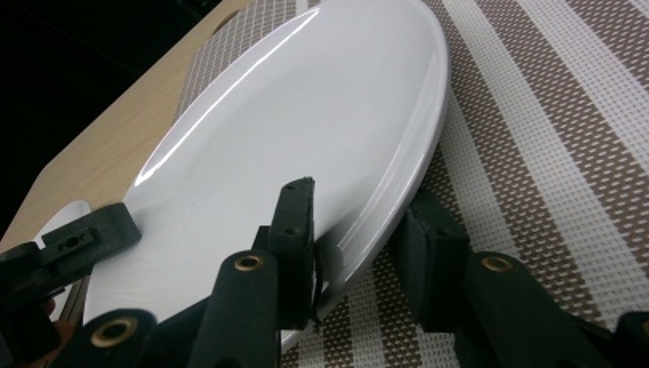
how far between the white plate at (304,128) and the point at (184,52)
[A] 0.317 m
[B] 0.177 m
[A]
Order the point at (480,44) and the white plate at (304,128) by distance to the camera: which is closest?
[A] the white plate at (304,128)
[B] the point at (480,44)
[B]
Please tell me the depth of the point at (31,268) as seen from the camera.
[A] 0.259 m
[B] 0.667 m
[C] 0.162 m
[D] 0.416 m
[C]
